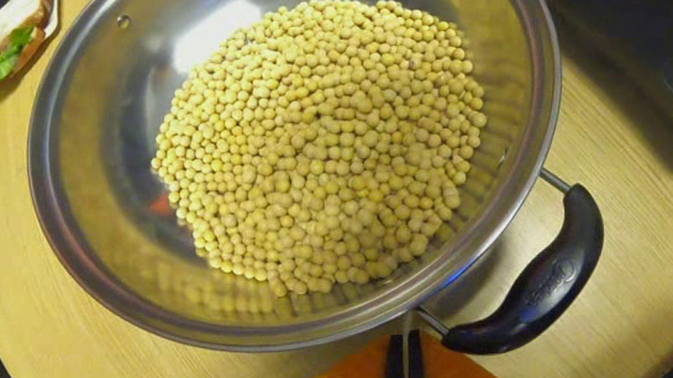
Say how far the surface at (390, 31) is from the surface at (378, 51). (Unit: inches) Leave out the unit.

0.6

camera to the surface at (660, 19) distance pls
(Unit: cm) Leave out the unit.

13.9

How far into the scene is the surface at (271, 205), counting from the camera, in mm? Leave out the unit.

188

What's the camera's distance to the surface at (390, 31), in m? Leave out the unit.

0.195

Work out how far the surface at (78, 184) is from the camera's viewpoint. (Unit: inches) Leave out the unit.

6.9

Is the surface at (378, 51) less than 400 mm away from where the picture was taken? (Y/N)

Y

